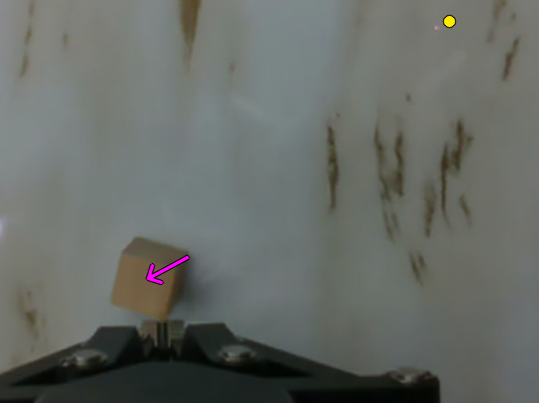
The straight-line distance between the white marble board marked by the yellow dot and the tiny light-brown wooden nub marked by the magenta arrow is 12.7 centimeters.
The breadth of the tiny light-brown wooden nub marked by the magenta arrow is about 2.2 centimeters.
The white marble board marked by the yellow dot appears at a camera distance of 24.7 centimeters.
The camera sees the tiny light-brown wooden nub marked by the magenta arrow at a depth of 26.0 centimeters.
